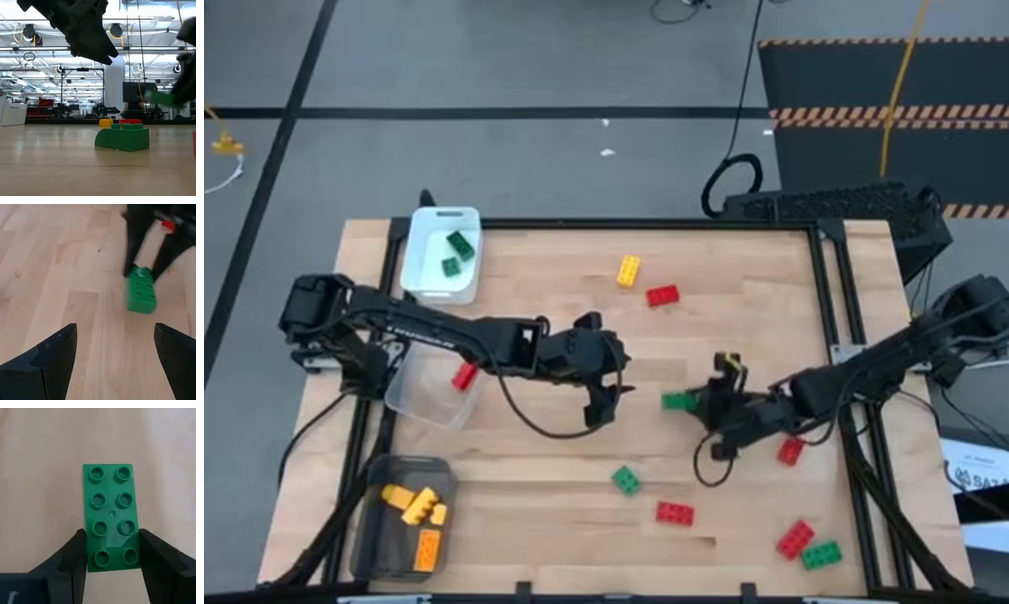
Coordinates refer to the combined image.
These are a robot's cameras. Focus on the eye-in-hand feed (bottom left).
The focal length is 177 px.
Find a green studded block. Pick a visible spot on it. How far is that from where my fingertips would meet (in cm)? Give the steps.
Where the fingertips would meet: pixel (109, 537), depth ~ 10.9 cm
Green studded block: pixel (109, 506), depth ~ 9.6 cm
Ahead = object depth - fingertip depth = 9.6 - 10.9 = -1.3 cm
Right of the fingertips ~ -0.1 cm
Down from the fingertips ~ -1.9 cm
Straight-line distance = sqrt(ahead**2 + right**2 + down**2) = sqrt((-1.3)**2 + (-0.1)**2 + (-1.9)**2) = 2.3 cm
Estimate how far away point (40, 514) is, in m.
0.148
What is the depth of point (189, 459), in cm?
25.4
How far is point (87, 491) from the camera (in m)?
0.096
